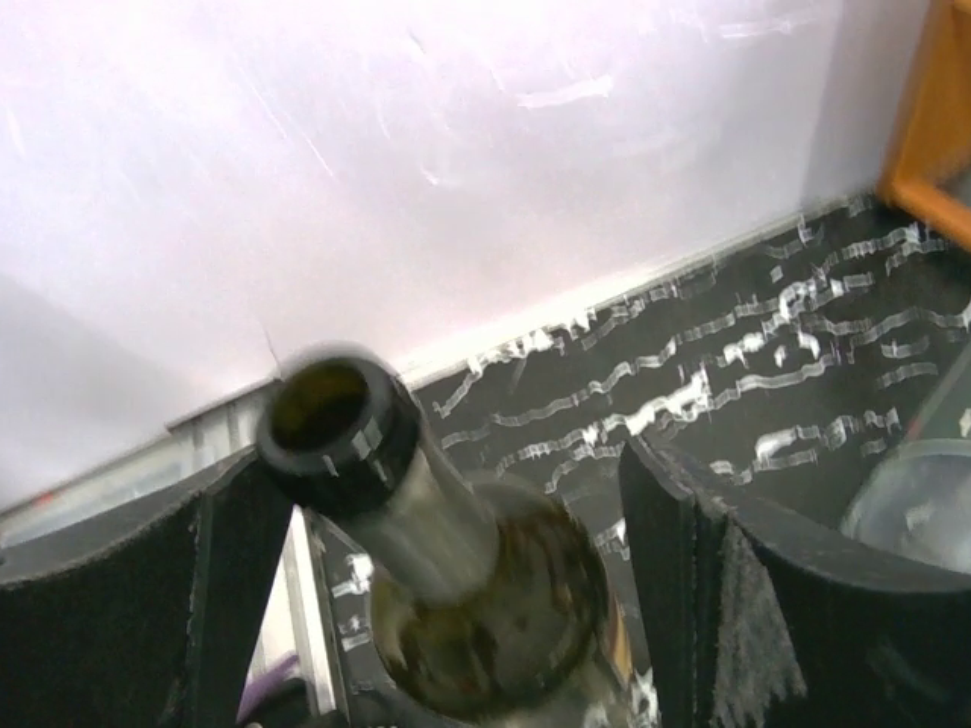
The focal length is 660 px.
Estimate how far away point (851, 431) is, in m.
0.38
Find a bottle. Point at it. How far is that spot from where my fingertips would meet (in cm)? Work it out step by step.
Where the fingertips would meet: at (459, 448), depth ≈ 14.9 cm
Bottle: at (499, 636), depth ≈ 16.9 cm
Ahead = object depth − fingertip depth = 16.9 − 14.9 = 2.0 cm
Right of the fingertips ≈ 0.9 cm
Down from the fingertips ≈ 5.1 cm
Distance = √(ahead² + right² + down²) = √(2.0² + 0.9² + 5.1²) = 5.6 cm
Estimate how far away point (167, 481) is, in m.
0.49
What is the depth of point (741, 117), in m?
0.45
